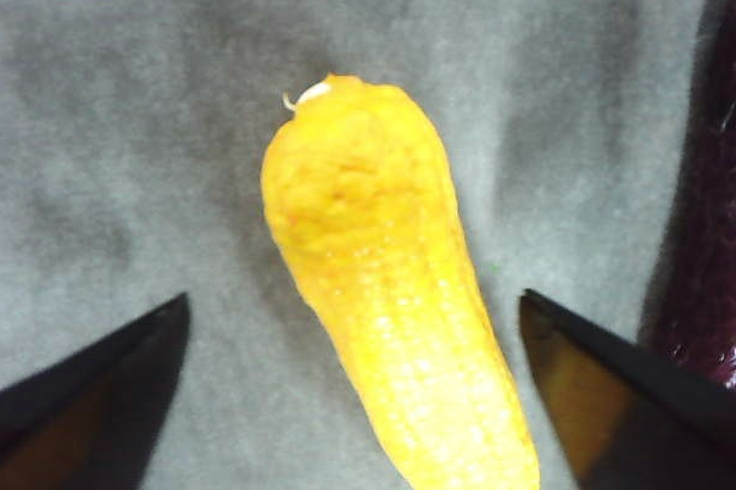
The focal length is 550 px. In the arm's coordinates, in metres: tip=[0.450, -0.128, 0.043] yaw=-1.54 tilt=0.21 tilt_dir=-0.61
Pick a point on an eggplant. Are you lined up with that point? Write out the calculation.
Eggplant: pixel (693, 332)
Where the gripper would land: (354, 310)
Offset right in the image ≈ 0.101 m
Offset up in the image ≈ -0.018 m
Image right, in the arm's axes = (cos(yaw), sin(yaw)) = (cos(-1.54), sin(-1.54)) = (0.031, -1.000)
Image up, in the arm's axes = (-sin(yaw), cos(yaw)) = (1.000, 0.031)
Move = offset right × image right + offset up × image up = 0.101 × (0.031, -1.000) + (-0.018) × (1.000, 0.031) = (-0.015, -0.102) m
New position = tip + move = (0.450, -0.128) + (-0.015, -0.102) = (0.435, -0.230) m
Distance to move = √((-0.015)² + (-0.102)²) = 0.103 m
Lined up (within 0.02 m)? 0.103 ≥ 0.02, so no
